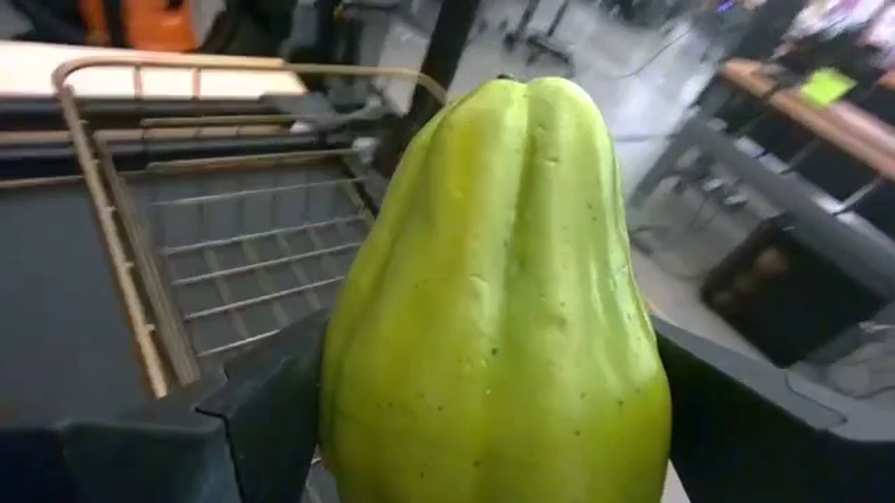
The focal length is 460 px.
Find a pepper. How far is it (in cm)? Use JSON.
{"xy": [498, 280], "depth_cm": 7.3}
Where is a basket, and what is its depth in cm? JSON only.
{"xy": [167, 266], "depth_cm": 29.8}
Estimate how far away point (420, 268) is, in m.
0.075
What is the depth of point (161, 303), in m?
0.276
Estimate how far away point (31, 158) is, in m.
0.303
